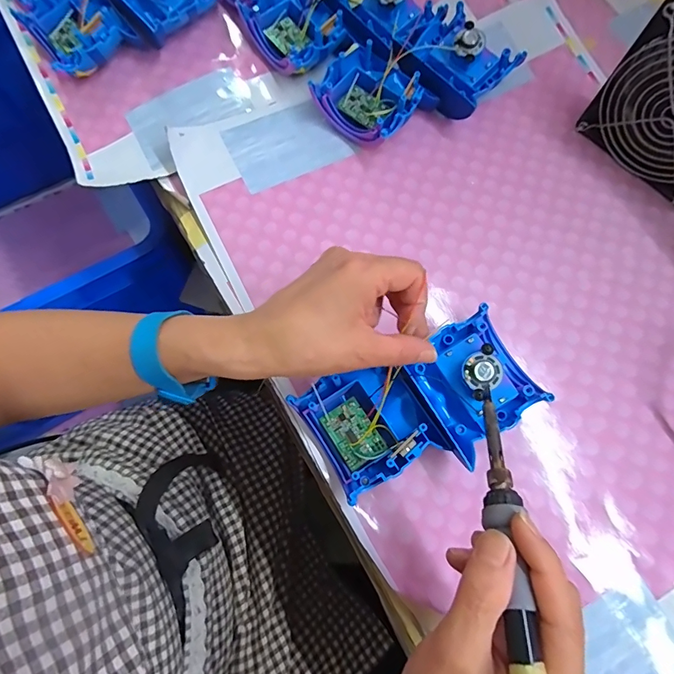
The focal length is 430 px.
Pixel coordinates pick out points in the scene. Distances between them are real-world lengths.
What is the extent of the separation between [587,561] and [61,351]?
0.38 metres

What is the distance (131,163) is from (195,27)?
6.10 inches

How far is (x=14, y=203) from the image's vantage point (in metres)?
0.84

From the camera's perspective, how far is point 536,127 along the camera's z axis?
0.40m

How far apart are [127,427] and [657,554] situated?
1.583 ft

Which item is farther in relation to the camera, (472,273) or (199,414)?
(199,414)

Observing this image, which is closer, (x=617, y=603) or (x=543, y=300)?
(x=617, y=603)

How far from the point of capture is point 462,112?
14.83 inches

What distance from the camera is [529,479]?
0.31m

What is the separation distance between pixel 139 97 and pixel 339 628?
585 millimetres

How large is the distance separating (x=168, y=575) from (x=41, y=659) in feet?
0.64

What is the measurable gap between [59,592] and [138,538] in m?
0.15

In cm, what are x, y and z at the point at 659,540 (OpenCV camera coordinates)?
(22.6, 14.3, 29.9)

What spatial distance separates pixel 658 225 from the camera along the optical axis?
0.37m

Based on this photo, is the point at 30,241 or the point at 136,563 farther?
the point at 30,241

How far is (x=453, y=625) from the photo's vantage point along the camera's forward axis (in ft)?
0.62

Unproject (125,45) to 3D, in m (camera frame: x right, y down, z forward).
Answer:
(-0.196, -0.271, 0.396)

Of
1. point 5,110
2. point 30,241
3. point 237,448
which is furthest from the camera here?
point 30,241

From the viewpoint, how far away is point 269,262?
0.35m

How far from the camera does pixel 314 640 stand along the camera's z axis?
0.46 m

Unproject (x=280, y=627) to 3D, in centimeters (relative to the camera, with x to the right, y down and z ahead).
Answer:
(-5.9, 30.5, 44.7)

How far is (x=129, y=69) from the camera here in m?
0.40

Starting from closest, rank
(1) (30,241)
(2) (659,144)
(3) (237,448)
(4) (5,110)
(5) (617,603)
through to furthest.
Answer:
(5) (617,603) → (2) (659,144) → (3) (237,448) → (4) (5,110) → (1) (30,241)
